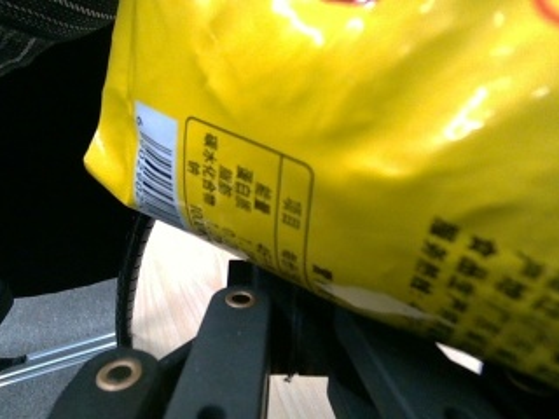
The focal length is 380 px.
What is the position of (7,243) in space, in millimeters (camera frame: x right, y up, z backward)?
(-674, -85, -879)

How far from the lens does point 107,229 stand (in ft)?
3.230

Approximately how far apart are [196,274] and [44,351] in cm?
108.7

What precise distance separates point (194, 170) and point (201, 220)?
0.011 m

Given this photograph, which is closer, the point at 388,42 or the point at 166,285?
the point at 388,42

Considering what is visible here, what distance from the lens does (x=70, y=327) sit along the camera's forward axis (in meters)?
1.180

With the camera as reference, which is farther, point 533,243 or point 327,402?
point 327,402

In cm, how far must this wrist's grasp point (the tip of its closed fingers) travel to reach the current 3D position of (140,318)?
20.4

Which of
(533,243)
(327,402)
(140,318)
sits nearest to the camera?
(533,243)

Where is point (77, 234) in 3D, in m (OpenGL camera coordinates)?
(-0.535, -0.067, -0.960)

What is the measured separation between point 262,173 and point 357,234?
0.68 inches

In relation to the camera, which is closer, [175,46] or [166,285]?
[175,46]

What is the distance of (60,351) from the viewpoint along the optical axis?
1.097 m

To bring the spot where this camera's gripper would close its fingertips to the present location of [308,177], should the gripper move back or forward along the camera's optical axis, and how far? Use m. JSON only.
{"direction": "back", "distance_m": 0.055}

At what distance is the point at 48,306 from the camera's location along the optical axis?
1.278m

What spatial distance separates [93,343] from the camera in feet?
3.659

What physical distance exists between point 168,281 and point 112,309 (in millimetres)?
1079

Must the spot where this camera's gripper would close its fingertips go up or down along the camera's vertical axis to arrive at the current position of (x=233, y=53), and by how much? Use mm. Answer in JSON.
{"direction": "up", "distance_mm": 31}

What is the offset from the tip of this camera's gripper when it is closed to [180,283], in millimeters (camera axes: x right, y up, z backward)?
(-79, -54, -191)

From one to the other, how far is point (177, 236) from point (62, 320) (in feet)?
3.622

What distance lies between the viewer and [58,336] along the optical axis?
1.149m

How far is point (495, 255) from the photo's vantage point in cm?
5.0

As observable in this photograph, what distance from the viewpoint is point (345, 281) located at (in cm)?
6.4

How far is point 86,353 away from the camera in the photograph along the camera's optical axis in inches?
42.60

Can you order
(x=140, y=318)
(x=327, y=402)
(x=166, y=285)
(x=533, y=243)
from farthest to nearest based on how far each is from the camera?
(x=166, y=285) > (x=140, y=318) > (x=327, y=402) > (x=533, y=243)

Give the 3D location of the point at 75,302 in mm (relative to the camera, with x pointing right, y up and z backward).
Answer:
(-722, -332, -1281)
